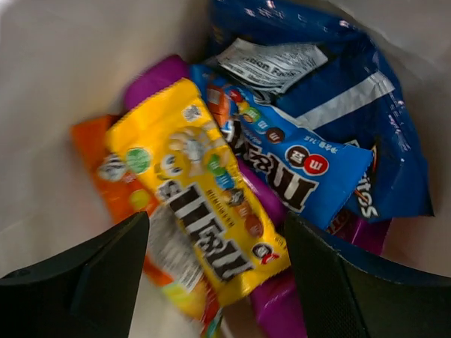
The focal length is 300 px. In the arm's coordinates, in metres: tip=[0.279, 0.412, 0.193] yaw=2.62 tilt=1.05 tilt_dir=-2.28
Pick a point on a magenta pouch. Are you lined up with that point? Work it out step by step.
Magenta pouch: pixel (275, 299)
Spot straight below the gripper: (205, 212)
Gap right in the picture ≈ 0.043 m
Gap up in the picture ≈ -0.050 m
Picture right, in the arm's axes = (cos(yaw), sin(yaw)) = (cos(2.62), sin(2.62)) = (-0.867, 0.498)
Picture up, in the arm's axes = (-sin(yaw), cos(yaw)) = (-0.498, -0.867)
Move = gap right × picture right + gap up × picture up = 0.043 × (-0.867, 0.498) + (-0.050) × (-0.498, -0.867) = (-0.012, 0.065) m
Goal = tip + move = (0.279, 0.412) + (-0.012, 0.065) = (0.267, 0.477) m
Length of the move = √((-0.012)² + 0.065²) = 0.066 m
Lined up (within 0.02 m)? 0.066 ≥ 0.02, so no
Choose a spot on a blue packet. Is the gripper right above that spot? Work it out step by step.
Blue packet: pixel (313, 173)
Spot straight below the gripper: (205, 212)
Gap right in the picture ≈ 0.049 m
Gap up in the picture ≈ 0.020 m
Picture right, in the arm's axes = (cos(yaw), sin(yaw)) = (cos(2.62), sin(2.62)) = (-0.867, 0.498)
Picture up, in the arm's axes = (-sin(yaw), cos(yaw)) = (-0.498, -0.867)
Move = gap right × picture right + gap up × picture up = 0.049 × (-0.867, 0.498) + 0.020 × (-0.498, -0.867) = (-0.052, 0.007) m
Goal = tip + move = (0.279, 0.412) + (-0.052, 0.007) = (0.227, 0.419) m
Length of the move = √((-0.052)² + 0.007²) = 0.052 m
Lined up (within 0.02 m)? 0.052 ≥ 0.02, so no
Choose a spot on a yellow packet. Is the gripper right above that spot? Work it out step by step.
Yellow packet: pixel (170, 142)
Spot straight below the gripper: (205, 212)
Gap right in the picture ≈ -0.021 m
Gap up in the picture ≈ 0.039 m
Picture right, in the arm's axes = (cos(yaw), sin(yaw)) = (cos(2.62), sin(2.62)) = (-0.867, 0.498)
Picture up, in the arm's axes = (-sin(yaw), cos(yaw)) = (-0.498, -0.867)
Move = gap right × picture right + gap up × picture up = -0.021 × (-0.867, 0.498) + 0.039 × (-0.498, -0.867) = (-0.001, -0.044) m
Goal = tip + move = (0.279, 0.412) + (-0.001, -0.044) = (0.278, 0.368) m
Length of the move = √((-0.001)² + (-0.044)²) = 0.044 m
Lined up (within 0.02 m)? 0.044 ≥ 0.02, so no
